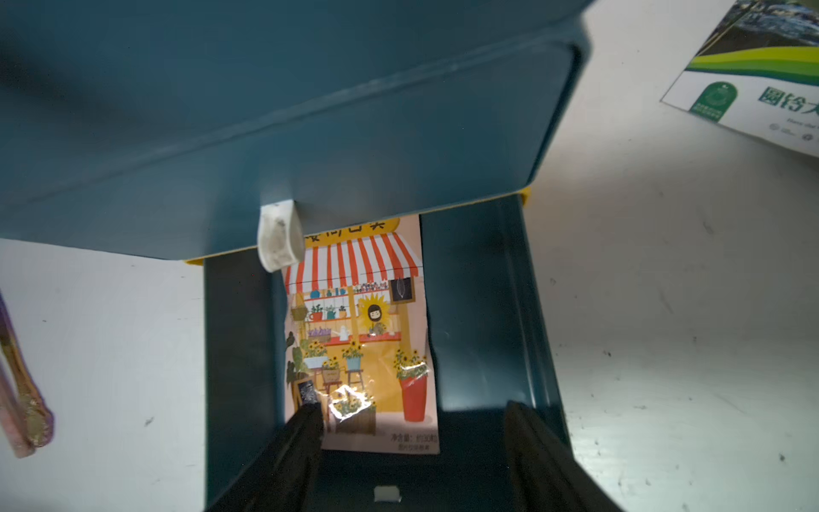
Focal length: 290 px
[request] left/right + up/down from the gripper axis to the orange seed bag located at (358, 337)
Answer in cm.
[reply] 3.7 cm to the left; 5.1 cm down
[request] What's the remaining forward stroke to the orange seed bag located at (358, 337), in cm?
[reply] Roughly 9.5 cm
